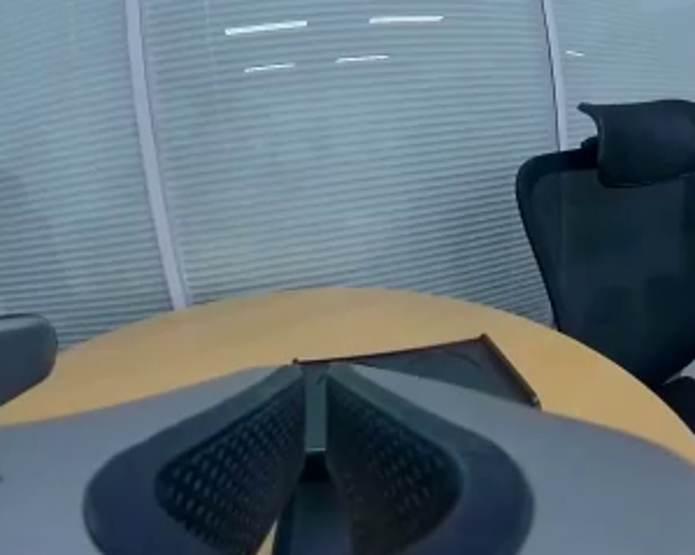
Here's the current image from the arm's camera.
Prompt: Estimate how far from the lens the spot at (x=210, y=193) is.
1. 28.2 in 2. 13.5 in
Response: 1

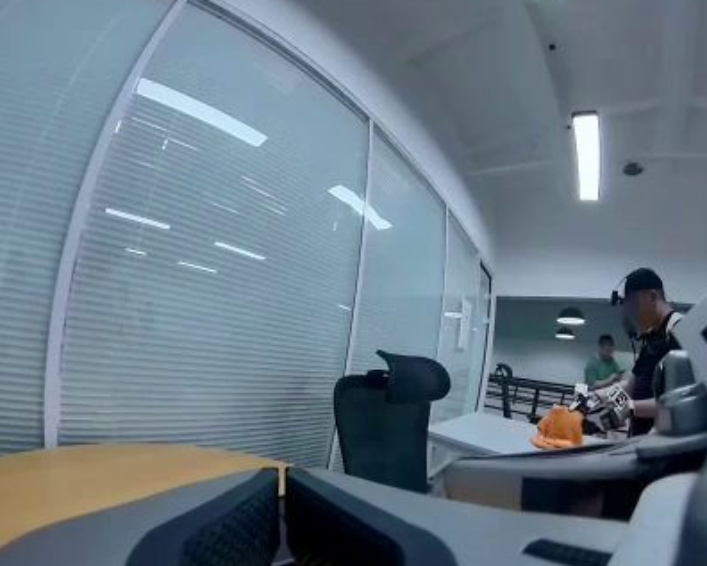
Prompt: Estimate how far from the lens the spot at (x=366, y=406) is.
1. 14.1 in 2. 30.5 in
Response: 2

